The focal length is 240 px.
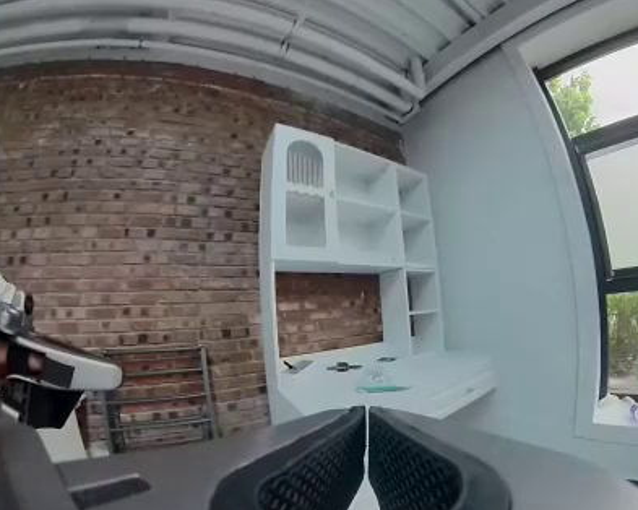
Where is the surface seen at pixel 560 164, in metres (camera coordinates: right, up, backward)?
(1.193, 0.524, -0.868)

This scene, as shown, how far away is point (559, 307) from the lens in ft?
2.672

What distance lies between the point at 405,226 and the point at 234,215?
1.035m

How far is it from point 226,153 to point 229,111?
0.309 meters

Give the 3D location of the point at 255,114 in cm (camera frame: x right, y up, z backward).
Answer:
(-41.3, 87.4, -147.9)

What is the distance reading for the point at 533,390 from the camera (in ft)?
2.754

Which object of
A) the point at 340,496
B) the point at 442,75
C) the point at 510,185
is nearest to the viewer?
the point at 340,496

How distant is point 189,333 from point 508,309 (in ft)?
5.336

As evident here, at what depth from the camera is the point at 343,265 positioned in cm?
118.6

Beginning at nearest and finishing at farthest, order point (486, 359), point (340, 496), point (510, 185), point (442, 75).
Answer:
point (340, 496)
point (486, 359)
point (510, 185)
point (442, 75)

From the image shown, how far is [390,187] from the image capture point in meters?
1.411

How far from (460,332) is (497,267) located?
1.509 ft

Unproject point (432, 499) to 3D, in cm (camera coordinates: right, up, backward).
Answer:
(3.4, -8.2, -5.2)

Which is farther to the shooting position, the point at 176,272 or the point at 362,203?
the point at 362,203

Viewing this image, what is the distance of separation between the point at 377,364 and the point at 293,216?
0.820 m

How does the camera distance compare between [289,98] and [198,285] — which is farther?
[289,98]

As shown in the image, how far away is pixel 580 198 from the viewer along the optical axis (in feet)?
2.552

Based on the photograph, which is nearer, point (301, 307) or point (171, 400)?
point (171, 400)

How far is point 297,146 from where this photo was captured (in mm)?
1187

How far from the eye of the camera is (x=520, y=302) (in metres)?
0.994

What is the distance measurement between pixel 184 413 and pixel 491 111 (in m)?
2.402

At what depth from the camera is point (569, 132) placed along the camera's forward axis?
98.3 centimetres

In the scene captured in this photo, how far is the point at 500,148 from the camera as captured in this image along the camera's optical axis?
1.185 m
